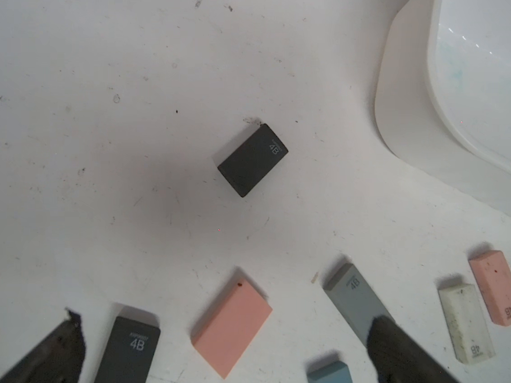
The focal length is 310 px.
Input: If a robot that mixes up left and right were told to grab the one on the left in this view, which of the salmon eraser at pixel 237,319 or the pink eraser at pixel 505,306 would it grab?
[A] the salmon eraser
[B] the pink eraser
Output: [B] the pink eraser
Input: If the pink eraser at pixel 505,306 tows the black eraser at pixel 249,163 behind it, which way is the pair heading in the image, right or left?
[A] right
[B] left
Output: [A] right
